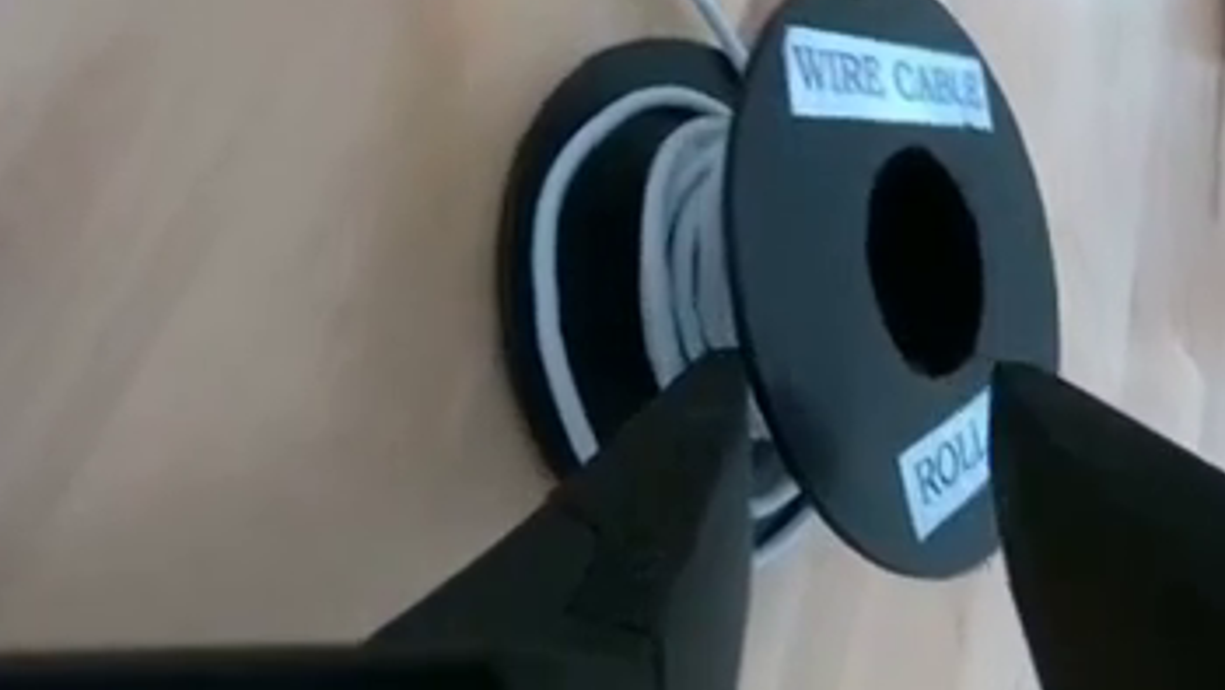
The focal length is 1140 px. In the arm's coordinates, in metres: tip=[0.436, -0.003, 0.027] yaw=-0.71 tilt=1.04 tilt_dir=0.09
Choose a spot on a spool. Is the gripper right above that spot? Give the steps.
Spool: at (820, 225)
Spot straight below the gripper: (877, 401)
Error right in the picture: about -0.009 m
Error up in the picture: about 0.016 m
Picture right, in the arm's axes = (cos(yaw), sin(yaw)) = (cos(-0.71), sin(-0.71)) = (0.758, -0.652)
Picture up, in the arm's axes = (-sin(yaw), cos(yaw)) = (0.652, 0.758)
Move = error right * picture right + error up * picture up = -0.009 * (0.758, -0.652) + 0.016 * (0.652, 0.758) = (0.004, 0.018) m
Goal = tip + move = (0.436, -0.003) + (0.004, 0.018) = (0.440, 0.015) m
Distance to move = sqrt(0.004^2 + 0.018^2) = 0.018 m
Lined up (within 0.02 m)? 0.018 < 0.02, so yes
